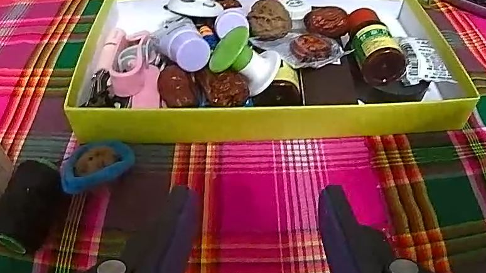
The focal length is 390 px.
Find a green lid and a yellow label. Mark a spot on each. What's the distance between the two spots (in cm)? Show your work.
Green lid: pixel (231, 46), depth ≈ 22.8 cm
Yellow label: pixel (374, 37), depth ≈ 25.1 cm
Offset across the image ≈ 9.6 cm
Depth offset = 25.1 − 22.8 = 2.3 cm
Straight-line distance = √(offset across the image² + depth offset²) = √(9.6² + 2.3²) = 9.9 cm
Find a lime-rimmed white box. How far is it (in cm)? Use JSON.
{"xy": [134, 9], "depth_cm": 33.2}
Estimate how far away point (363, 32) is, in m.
0.258
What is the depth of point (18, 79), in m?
0.280
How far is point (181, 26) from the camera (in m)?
0.254
